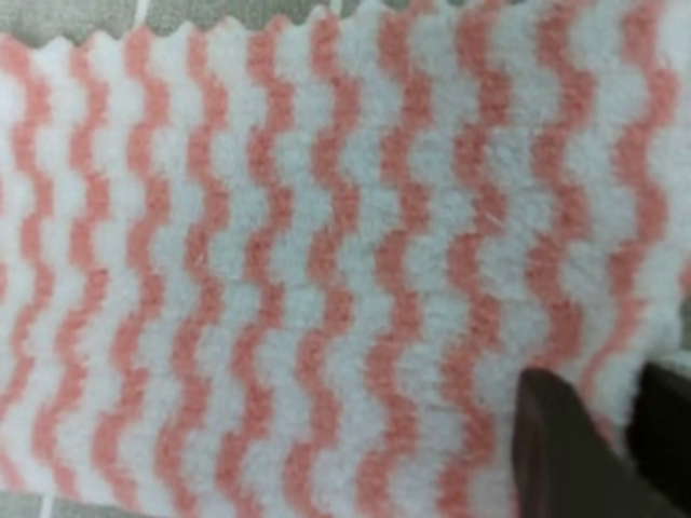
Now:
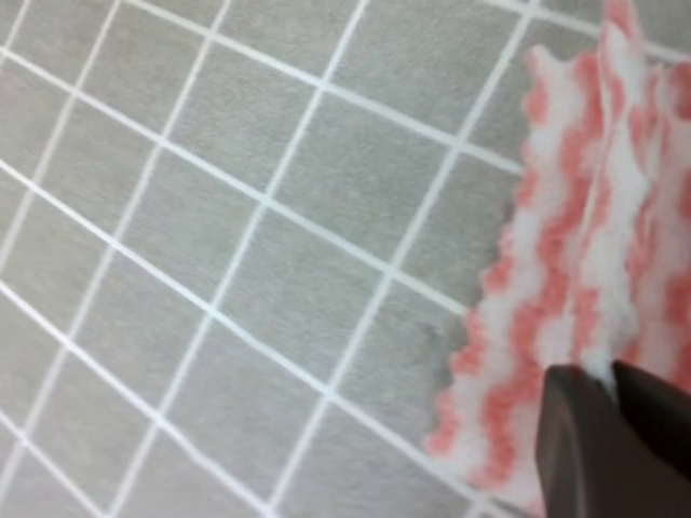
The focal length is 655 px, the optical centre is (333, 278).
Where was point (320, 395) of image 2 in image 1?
out of view
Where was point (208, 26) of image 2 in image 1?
out of view
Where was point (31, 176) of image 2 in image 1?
out of view
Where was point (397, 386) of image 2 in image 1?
out of view
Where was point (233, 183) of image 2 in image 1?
out of view
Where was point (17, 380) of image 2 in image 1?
out of view
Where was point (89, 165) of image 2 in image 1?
out of view
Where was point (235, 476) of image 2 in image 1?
out of view
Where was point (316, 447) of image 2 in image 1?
out of view
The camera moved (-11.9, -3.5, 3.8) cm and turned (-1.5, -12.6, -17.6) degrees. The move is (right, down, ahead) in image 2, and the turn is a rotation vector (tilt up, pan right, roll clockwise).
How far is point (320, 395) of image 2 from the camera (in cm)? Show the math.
In image 1: out of view, so can't triangulate
Depth: about 18.3 cm
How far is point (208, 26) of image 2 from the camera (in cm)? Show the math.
In image 1: out of view, so can't triangulate
Depth: about 21.6 cm
